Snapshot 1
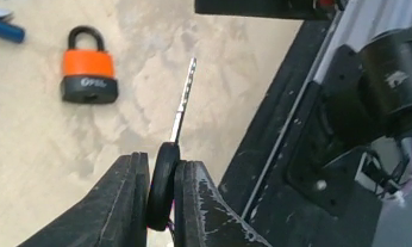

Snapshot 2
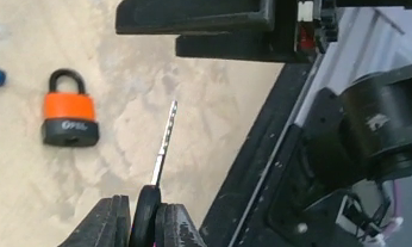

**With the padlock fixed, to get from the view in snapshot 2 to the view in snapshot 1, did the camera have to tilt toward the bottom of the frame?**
Yes.

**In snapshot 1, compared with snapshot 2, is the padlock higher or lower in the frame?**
Higher.

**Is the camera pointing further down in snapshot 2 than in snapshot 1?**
No.

